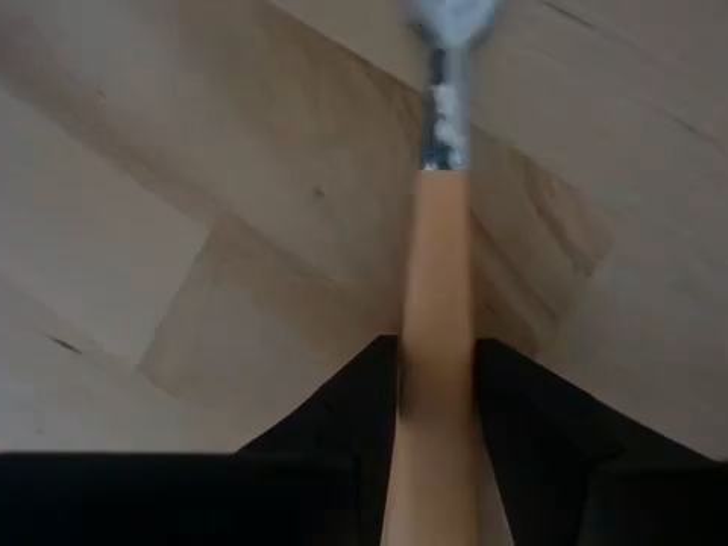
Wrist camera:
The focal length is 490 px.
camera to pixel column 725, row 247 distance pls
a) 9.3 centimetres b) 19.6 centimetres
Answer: a
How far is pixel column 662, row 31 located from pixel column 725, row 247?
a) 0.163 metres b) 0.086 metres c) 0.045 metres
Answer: c
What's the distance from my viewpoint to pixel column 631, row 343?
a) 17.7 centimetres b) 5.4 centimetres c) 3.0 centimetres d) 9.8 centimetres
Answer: d
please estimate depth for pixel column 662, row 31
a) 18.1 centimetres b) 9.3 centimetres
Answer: b
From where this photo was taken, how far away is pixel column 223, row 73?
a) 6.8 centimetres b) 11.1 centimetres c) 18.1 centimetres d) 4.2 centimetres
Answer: b
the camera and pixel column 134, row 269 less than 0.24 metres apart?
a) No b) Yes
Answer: b
